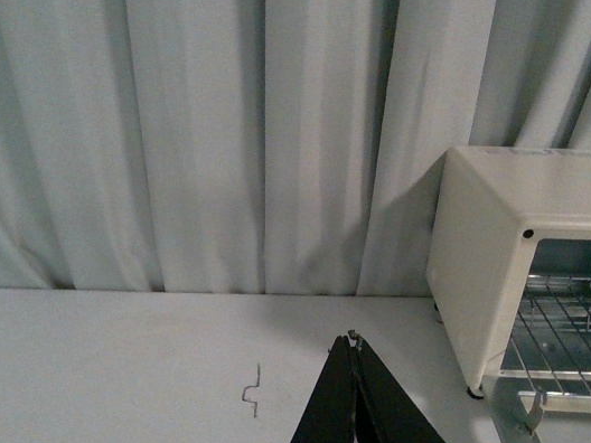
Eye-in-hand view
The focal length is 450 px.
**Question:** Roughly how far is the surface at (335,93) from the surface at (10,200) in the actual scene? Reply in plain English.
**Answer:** Roughly 16in in a straight line.

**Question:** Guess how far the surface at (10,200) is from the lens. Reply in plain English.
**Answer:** 21in or so.

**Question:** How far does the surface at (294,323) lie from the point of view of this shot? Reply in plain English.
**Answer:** About 20in.

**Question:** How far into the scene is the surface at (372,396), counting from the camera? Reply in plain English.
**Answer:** About 3in from the camera.

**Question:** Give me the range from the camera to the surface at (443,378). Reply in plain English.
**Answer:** About 17in from the camera.

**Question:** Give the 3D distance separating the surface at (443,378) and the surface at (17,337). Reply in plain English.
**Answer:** roughly 18in

